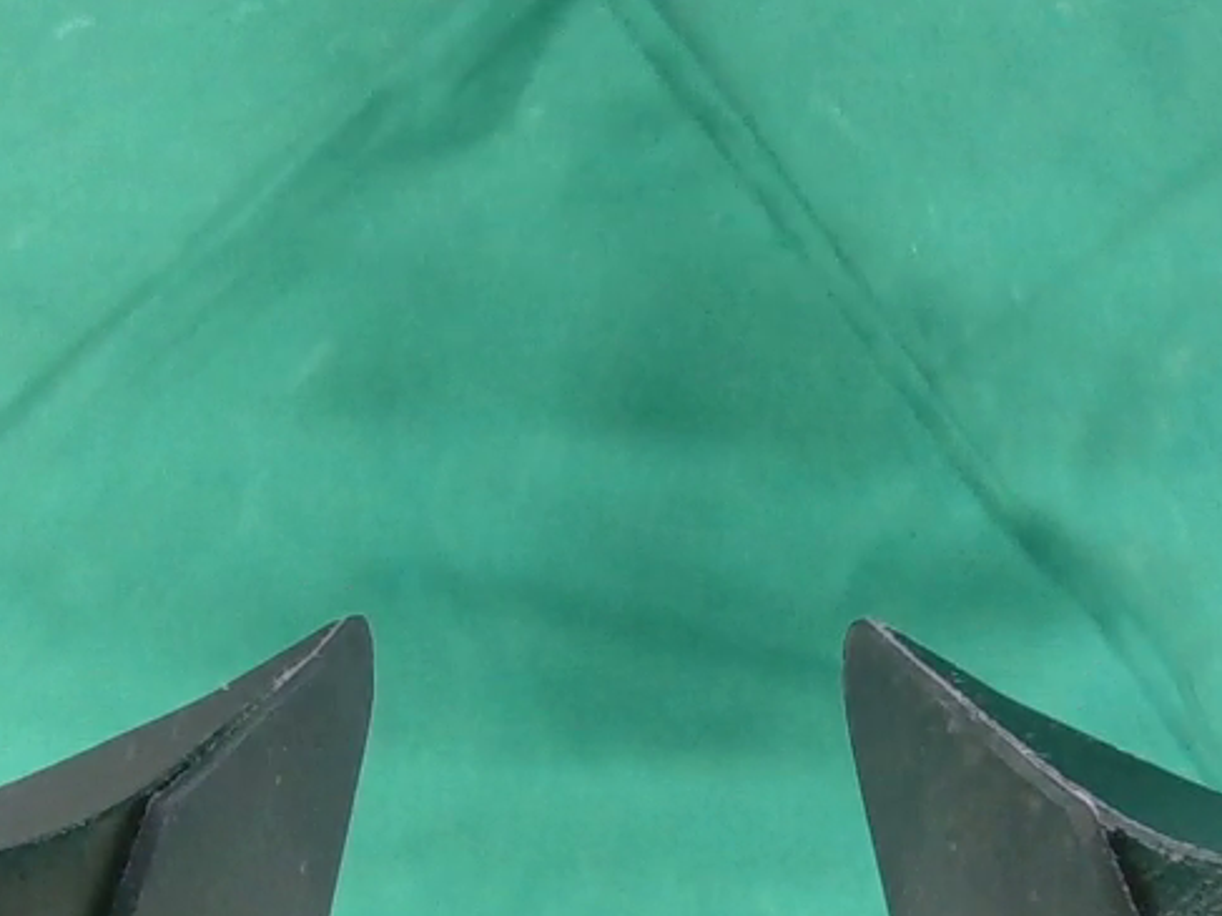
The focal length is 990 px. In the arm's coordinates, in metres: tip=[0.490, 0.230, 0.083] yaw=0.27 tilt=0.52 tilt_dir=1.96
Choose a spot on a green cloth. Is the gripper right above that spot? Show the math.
Green cloth: pixel (914, 269)
Where the gripper would land: (622, 538)
Offset right in the picture ≈ 0.053 m
Offset up in the picture ≈ 0.050 m
Picture right, in the arm's axes = (cos(yaw), sin(yaw)) = (cos(0.27), sin(0.27)) = (0.964, 0.267)
Picture up, in the arm's axes = (-sin(yaw), cos(yaw)) = (-0.267, 0.964)
Move = offset right × picture right + offset up × picture up = 0.053 × (0.964, 0.267) + 0.050 × (-0.267, 0.964) = (0.038, 0.062) m
New position = tip + move = (0.490, 0.230) + (0.038, 0.062) = (0.528, 0.292) m
Distance to move = √(0.038² + 0.062²) = 0.073 m
Lined up (within 0.02 m)? 0.073 ≥ 0.02, so no
